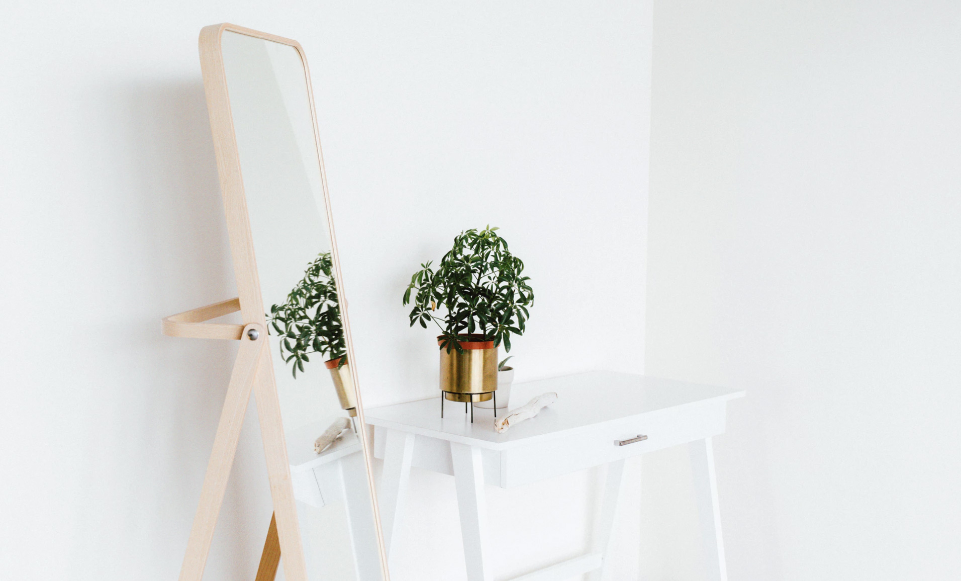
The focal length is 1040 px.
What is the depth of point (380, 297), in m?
2.629
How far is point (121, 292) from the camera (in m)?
2.141
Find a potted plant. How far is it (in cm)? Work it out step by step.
Position in the image: (471, 310)
Opposite edges: (463, 400), (480, 229)
Apparent size = √((480 − 463)² + (400 − 229)²) = 172 px
Actual size ≈ 41.0 cm
Distance = focal length × actual size / apparent size = 1040 × 41.0 / 172 = 247.9 cm
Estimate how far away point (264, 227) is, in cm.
193.2
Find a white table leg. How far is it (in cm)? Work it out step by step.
Position in the image: (394, 482)
Opposite edges: (388, 565), (401, 431)
Apparent size = √((401 − 388)² + (565 − 431)²) = 135 px
Actual size ≈ 32.5 cm
Distance = focal length × actual size / apparent size = 1040 × 32.5 / 135 = 250.4 cm
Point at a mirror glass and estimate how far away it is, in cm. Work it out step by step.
Position in the image: (302, 303)
Opposite edges: (256, 38), (352, 580)
Apparent size = √((352 − 256)² + (580 − 38)²) = 550 px
Actual size ≈ 107.6 cm
Distance = focal length × actual size / apparent size = 1040 × 107.6 / 550 = 203.5 cm
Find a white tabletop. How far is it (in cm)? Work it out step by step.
Position in the image: (552, 420)
Opposite edges: (367, 420), (742, 392)
Apparent size = √((742 − 367)² + (420 − 392)²) = 376 px
Actual size ≈ 95.5 cm
Distance = focal length × actual size / apparent size = 1040 × 95.5 / 376 = 264.1 cm
